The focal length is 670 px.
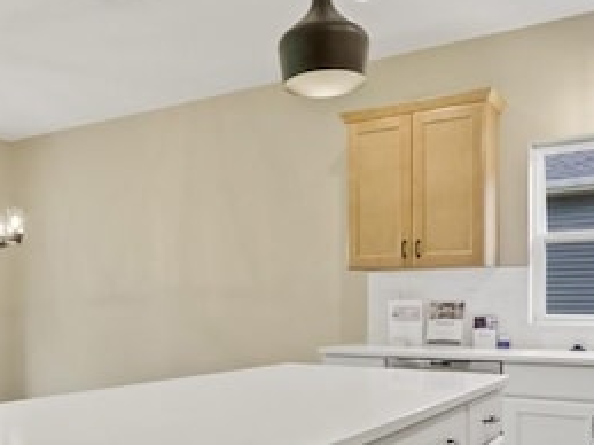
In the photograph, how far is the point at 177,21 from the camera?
160 inches

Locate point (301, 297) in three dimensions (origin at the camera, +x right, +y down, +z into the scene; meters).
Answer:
(0.02, 0.55, 4.85)

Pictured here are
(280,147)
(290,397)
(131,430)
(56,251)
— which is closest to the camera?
(131,430)

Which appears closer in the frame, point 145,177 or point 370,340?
point 370,340

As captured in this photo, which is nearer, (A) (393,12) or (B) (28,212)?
(A) (393,12)

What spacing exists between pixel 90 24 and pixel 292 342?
2.51 metres

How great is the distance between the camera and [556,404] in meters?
3.32

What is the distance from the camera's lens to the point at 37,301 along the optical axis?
6381 mm

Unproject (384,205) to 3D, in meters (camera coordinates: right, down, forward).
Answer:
(0.52, -0.09, 4.19)

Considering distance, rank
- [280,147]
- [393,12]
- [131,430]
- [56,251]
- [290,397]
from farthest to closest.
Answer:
[56,251], [280,147], [393,12], [290,397], [131,430]

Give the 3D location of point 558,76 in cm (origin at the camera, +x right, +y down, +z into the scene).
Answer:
(150, -82, 412)

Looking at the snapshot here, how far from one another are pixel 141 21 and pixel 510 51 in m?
2.22

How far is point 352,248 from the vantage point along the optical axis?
4.27m

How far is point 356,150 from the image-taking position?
4.33 meters

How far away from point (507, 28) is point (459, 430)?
2972mm

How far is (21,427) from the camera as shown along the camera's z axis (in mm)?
1464

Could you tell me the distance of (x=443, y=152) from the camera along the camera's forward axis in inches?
159

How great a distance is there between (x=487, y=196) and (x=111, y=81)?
287 cm

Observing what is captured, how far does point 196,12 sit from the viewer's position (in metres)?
3.94

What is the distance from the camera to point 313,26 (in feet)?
6.49

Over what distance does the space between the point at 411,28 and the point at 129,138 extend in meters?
2.74

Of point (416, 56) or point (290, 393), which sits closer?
point (290, 393)

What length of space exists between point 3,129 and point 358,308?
3925mm
